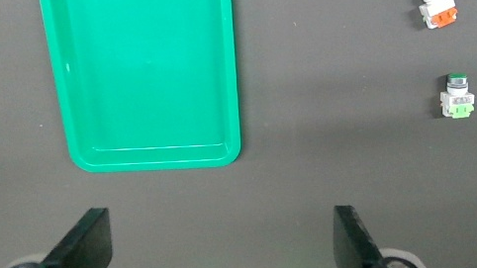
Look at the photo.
The left/right displacement of the green tray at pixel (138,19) relative to the tool tip is 0.149 m left.
The photo places the green tray at a depth of 0.555 m.
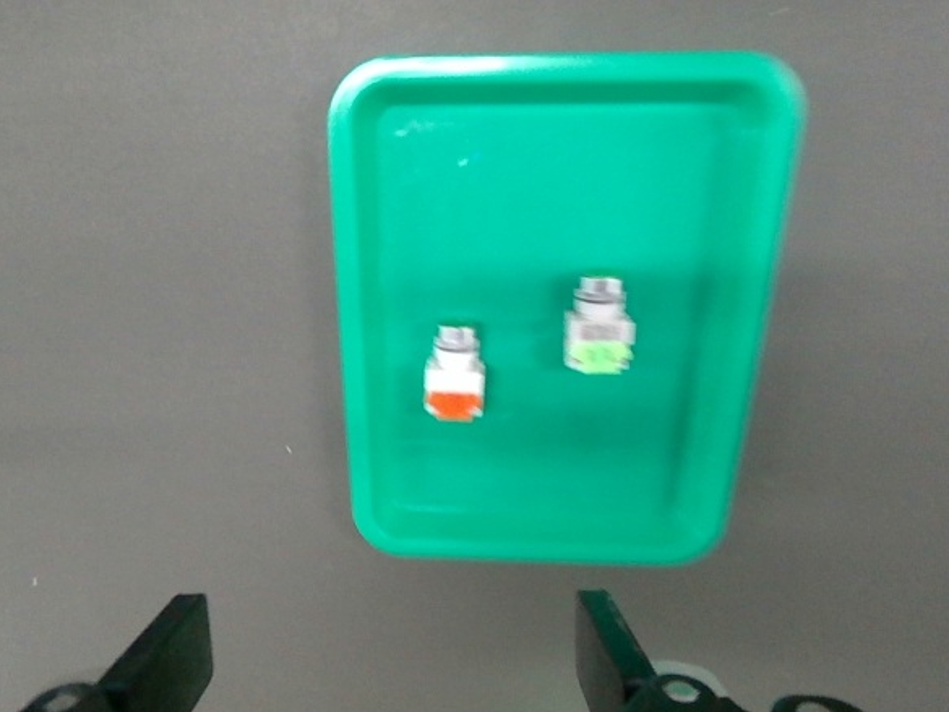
The left/right displacement of the green tray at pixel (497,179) relative to the tool tip is 0.048 m right.
The photo places the green tray at a depth of 0.387 m.
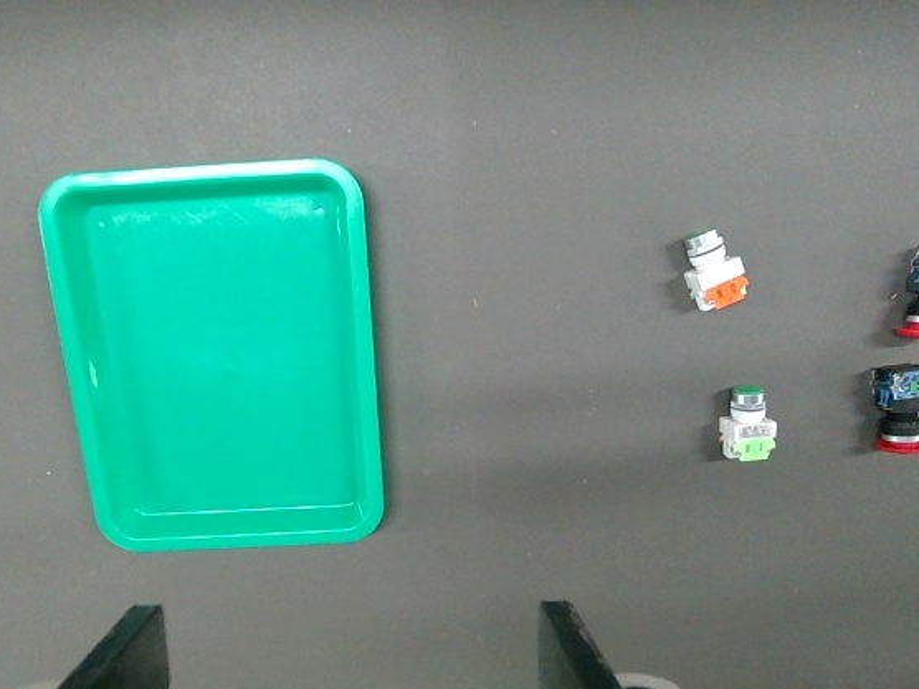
The left/right displacement of the green tray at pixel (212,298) relative to the tool tip is 0.148 m left.
The photo places the green tray at a depth of 0.553 m.
